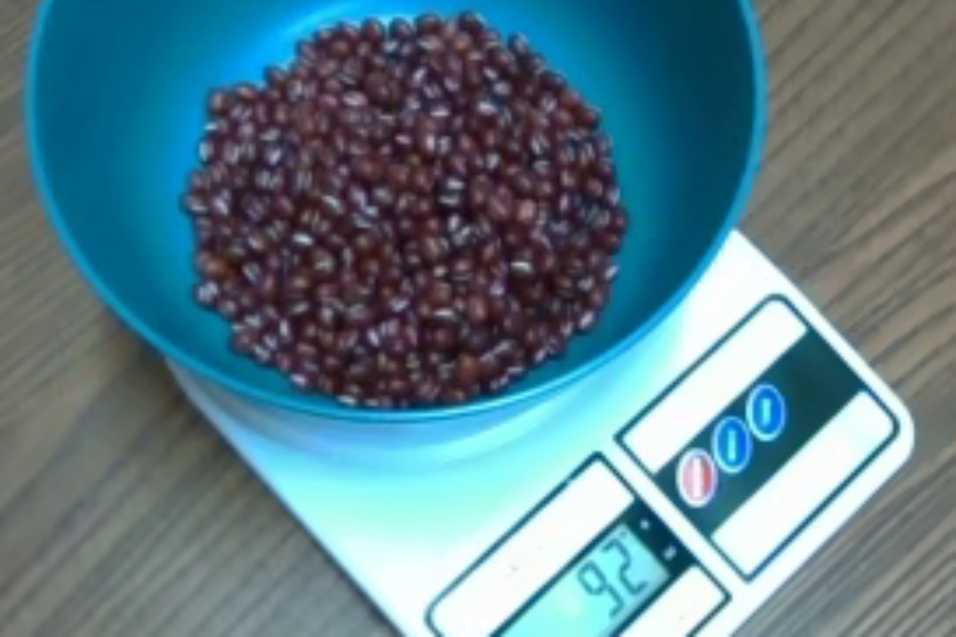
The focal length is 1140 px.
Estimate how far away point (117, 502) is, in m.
0.330
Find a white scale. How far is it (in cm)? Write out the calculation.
Pixel: (565, 533)
Endpoints: (367, 590), (745, 241)
Size in pixels = sqrt((745 - 367)**2 + (590 - 241)**2) = 514 px
Physical size ~ 14.9 cm
Depth = focal length * physical size / size in pixels = 1140 * 14.9 / 514 = 33.0 cm
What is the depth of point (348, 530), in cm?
30.7
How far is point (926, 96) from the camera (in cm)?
37.9
